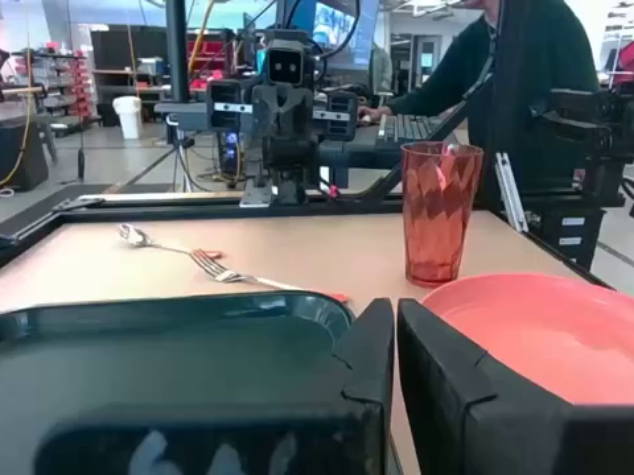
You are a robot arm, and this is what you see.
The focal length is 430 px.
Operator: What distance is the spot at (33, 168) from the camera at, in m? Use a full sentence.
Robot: The image puts the spot at (33, 168) at a depth of 3.871 meters.
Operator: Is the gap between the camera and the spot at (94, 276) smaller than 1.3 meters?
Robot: Yep
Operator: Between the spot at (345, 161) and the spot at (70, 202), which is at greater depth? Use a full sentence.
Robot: Comparing the spot at (345, 161) with the spot at (70, 202), the object at greater depth is the spot at (345, 161).
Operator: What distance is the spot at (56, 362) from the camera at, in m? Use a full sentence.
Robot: Measured from the camera, the spot at (56, 362) is 0.383 meters away.
